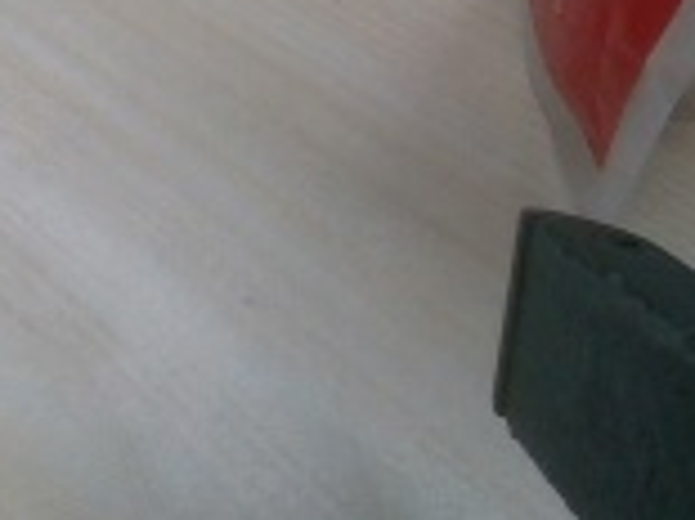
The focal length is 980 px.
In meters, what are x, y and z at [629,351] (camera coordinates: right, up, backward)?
(0.021, -0.007, -0.085)

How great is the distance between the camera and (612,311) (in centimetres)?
8.7

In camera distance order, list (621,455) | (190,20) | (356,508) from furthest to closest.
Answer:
(190,20) > (356,508) > (621,455)

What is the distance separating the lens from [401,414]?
0.142 m

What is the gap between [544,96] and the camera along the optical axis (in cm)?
17.4

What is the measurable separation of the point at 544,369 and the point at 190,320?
0.061m

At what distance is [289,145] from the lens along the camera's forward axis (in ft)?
0.528

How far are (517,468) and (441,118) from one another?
58 millimetres

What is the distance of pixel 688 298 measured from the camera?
86mm

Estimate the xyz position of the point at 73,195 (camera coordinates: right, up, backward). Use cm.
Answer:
(-4.3, 1.0, -14.9)

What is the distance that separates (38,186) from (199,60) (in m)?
0.037

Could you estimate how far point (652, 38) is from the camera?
13.1 cm

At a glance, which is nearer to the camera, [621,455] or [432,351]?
[621,455]

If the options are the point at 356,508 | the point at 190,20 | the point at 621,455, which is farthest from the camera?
the point at 190,20

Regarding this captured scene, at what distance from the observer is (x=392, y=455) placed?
139 mm

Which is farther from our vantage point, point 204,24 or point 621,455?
point 204,24

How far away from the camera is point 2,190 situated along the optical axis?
0.147 metres

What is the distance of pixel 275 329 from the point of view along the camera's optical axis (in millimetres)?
145

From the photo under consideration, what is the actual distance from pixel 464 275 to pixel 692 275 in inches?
2.60

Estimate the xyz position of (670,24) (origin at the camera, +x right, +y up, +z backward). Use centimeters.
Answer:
(3.8, 2.9, -12.8)

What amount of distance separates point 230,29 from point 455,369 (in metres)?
0.070

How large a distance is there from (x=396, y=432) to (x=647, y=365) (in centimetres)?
6.2
